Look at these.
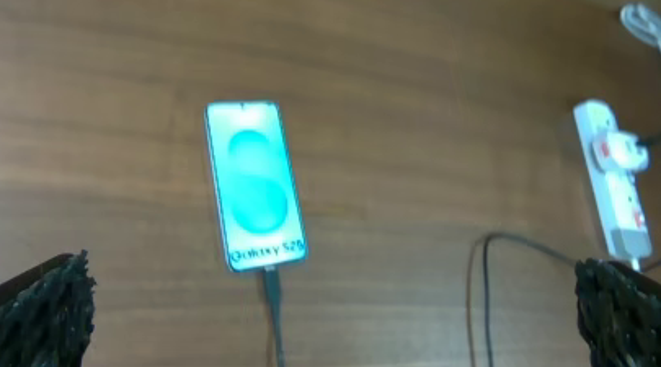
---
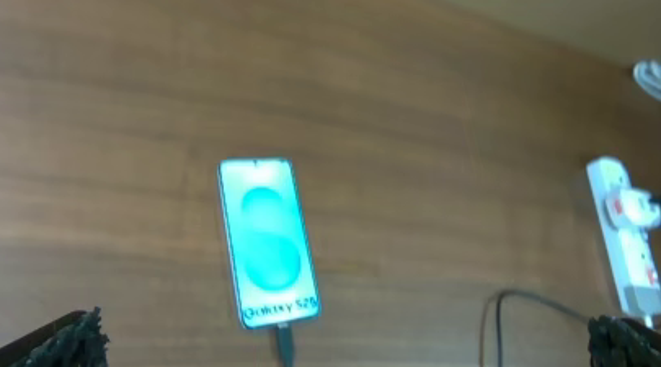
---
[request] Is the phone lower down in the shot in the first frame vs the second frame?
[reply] no
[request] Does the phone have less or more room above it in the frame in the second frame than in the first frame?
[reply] more
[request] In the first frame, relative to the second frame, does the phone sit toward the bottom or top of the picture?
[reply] top
